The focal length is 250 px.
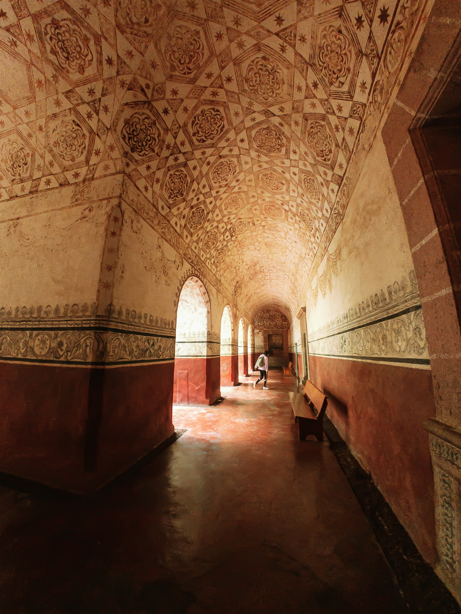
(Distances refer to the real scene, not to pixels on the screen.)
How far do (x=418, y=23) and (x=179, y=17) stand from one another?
2088 mm

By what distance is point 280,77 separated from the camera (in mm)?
2791

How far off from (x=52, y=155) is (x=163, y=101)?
1.61 m

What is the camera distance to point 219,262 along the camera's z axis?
6902mm

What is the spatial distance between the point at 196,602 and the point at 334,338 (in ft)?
11.3

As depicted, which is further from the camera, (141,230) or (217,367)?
(217,367)

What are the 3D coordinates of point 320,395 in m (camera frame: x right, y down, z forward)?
(1.40, 1.38, 3.89)

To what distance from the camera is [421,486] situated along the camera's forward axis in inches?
63.1

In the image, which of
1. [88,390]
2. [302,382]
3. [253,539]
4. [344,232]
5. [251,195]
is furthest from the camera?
[302,382]

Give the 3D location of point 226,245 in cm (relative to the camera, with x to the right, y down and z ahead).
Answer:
(-11, -160, 648)

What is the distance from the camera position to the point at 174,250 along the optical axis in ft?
14.6

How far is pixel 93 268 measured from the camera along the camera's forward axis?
9.50 ft

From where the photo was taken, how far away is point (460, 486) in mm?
1242

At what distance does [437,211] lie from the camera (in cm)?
147

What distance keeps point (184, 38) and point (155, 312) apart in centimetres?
314

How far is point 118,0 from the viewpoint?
2244 millimetres

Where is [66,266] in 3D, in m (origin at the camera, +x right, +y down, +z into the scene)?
(-1.97, -0.49, 3.01)

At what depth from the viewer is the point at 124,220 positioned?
3117 millimetres

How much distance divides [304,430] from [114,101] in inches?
197

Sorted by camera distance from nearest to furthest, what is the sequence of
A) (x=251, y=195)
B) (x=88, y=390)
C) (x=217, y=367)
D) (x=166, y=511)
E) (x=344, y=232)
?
1. (x=166, y=511)
2. (x=88, y=390)
3. (x=344, y=232)
4. (x=251, y=195)
5. (x=217, y=367)

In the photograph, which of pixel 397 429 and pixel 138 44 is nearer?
pixel 397 429

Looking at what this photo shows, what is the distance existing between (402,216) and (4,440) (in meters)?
4.49

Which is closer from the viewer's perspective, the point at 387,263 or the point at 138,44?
the point at 387,263
